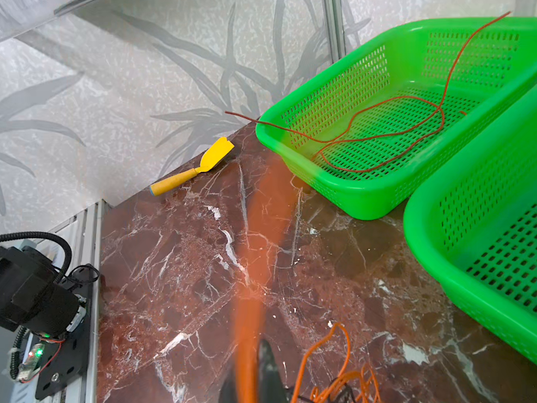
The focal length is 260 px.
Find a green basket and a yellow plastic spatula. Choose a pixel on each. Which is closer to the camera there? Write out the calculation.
Green basket: at (401, 64), depth ~ 50.8 cm
Yellow plastic spatula: at (222, 146), depth ~ 58.5 cm
Comparison: 50.8 < 58.5
Closer to the camera: green basket
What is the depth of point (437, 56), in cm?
46.3
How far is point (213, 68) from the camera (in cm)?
63.3
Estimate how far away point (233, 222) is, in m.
0.45
